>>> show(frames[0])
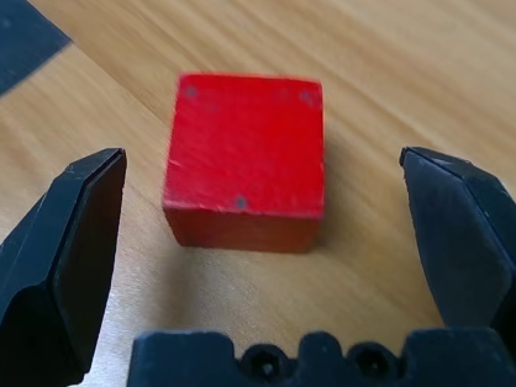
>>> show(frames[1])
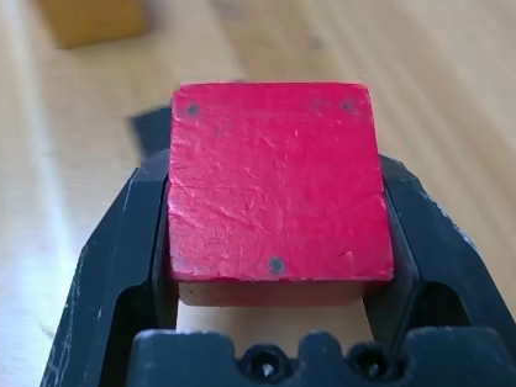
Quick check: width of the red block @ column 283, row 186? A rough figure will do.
40 millimeters
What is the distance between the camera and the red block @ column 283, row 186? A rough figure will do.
90 millimeters
